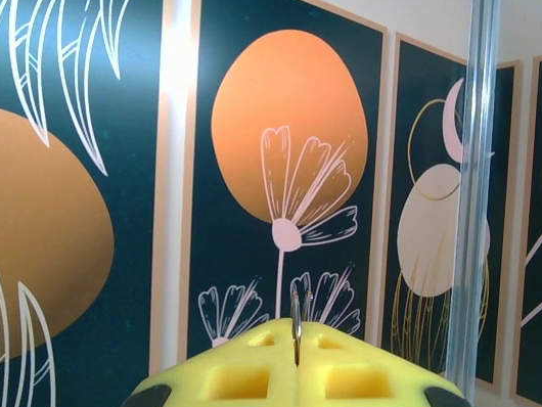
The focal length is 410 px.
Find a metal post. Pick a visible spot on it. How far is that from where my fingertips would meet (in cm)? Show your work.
Where the fingertips would meet: pixel (294, 342), depth ≈ 9.4 cm
Metal post: pixel (482, 59), depth ≈ 77.3 cm
Ahead = object depth - fingertip depth = 77.3 - 9.4 = 67.9 cm
Right of the fingertips ≈ 37.1 cm
Down from the fingertips ≈ -29.5 cm
Straight-line distance = sqrt(ahead^2 + right^2 + down^2) = sqrt(67.9^2 + 37.1^2 + (-29.5)^2) = 82.8 cm
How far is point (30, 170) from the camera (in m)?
0.362
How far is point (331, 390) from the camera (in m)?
0.072
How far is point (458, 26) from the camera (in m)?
0.758
